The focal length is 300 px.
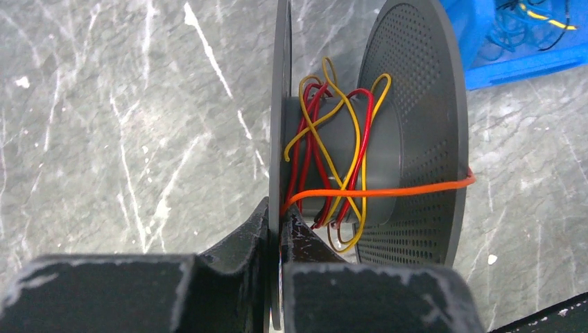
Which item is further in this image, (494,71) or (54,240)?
(54,240)

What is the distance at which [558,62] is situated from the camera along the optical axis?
0.235m

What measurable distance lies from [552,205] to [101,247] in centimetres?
46.4

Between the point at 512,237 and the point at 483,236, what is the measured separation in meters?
0.030

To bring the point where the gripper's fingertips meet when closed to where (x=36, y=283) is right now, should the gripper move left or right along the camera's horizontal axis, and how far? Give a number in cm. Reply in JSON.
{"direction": "left", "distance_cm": 2.2}

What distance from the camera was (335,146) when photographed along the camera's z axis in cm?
16.0

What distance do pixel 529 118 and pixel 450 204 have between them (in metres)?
0.254

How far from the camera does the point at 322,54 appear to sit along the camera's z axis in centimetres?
28.8

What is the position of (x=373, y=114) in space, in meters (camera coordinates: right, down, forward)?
(0.045, -0.030, 0.167)

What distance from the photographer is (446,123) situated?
121mm

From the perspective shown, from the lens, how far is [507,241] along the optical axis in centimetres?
30.3

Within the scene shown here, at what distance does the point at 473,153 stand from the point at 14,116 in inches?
18.11

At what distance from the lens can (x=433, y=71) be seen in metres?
0.130

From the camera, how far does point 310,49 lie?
0.946ft

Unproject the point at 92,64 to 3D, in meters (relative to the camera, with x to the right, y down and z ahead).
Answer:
(-0.197, -0.102, 0.291)

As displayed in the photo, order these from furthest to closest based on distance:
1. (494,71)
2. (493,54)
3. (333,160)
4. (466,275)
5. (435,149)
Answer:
(466,275), (493,54), (494,71), (333,160), (435,149)

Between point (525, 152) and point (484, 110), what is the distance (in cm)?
6.1

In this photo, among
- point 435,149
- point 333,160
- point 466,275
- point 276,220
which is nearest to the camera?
point 276,220

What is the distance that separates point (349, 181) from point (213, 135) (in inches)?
7.09

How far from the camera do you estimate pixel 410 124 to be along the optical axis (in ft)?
0.499

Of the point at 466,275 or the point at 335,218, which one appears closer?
the point at 335,218

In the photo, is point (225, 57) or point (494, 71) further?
point (225, 57)

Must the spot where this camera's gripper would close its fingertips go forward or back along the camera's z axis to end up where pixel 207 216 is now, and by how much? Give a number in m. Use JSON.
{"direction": "forward", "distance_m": 0.155}

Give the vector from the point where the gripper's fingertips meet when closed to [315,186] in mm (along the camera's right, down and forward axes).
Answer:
(18, -7, 13)

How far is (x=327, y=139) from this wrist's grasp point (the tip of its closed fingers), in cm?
4.3

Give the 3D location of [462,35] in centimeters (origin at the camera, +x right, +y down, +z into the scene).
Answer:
(11.2, -8.7, 19.6)

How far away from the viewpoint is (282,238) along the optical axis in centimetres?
9.4
